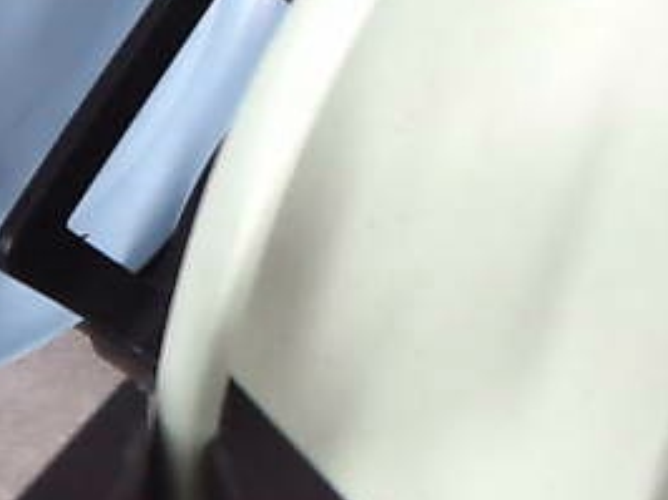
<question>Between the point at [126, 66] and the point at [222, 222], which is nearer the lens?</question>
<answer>Of the point at [222, 222] and the point at [126, 66], the camera is closer to the point at [222, 222].</answer>
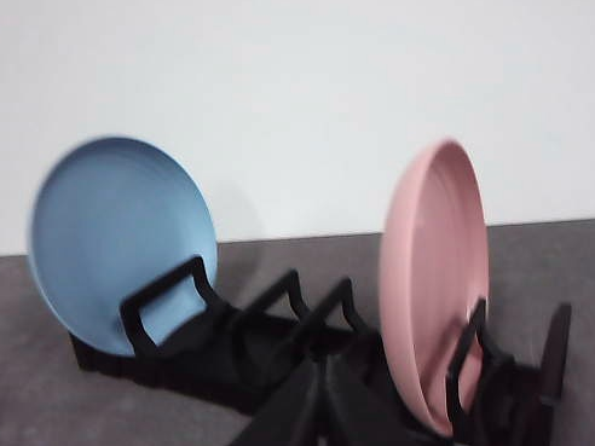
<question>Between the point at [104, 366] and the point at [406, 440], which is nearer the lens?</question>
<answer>Of the point at [406, 440] and the point at [104, 366], the camera is closer to the point at [406, 440].</answer>
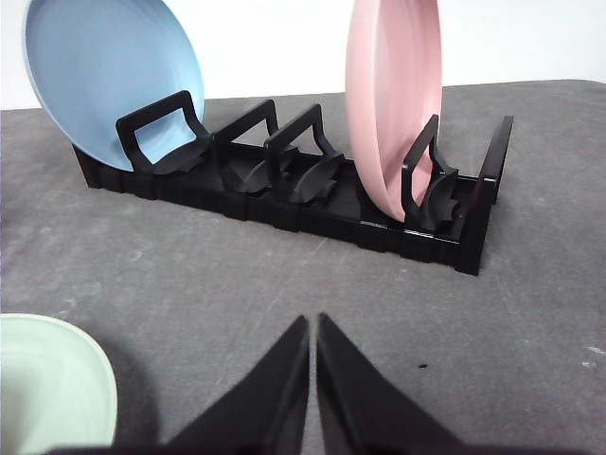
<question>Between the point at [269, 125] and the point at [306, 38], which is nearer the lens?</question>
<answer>Of the point at [306, 38] and the point at [269, 125], the camera is closer to the point at [269, 125].</answer>
